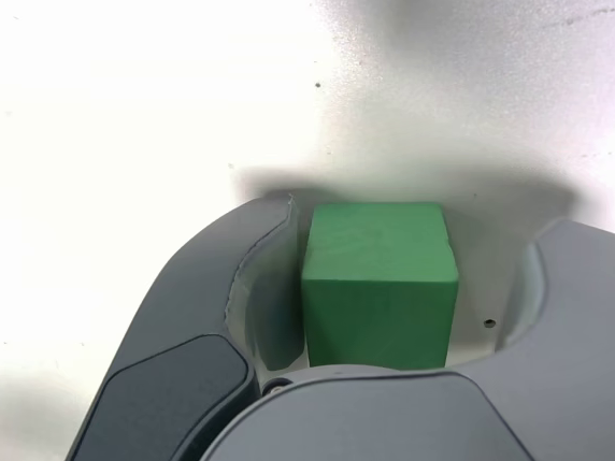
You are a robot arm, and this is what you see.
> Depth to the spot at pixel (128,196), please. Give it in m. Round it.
0.15
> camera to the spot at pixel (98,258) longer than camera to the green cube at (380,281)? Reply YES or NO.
YES
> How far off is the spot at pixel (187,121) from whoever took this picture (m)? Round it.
0.13
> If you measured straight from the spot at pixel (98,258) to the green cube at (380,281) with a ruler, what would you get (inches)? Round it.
5
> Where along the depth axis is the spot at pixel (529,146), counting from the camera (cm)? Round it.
12
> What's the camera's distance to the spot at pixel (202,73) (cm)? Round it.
12
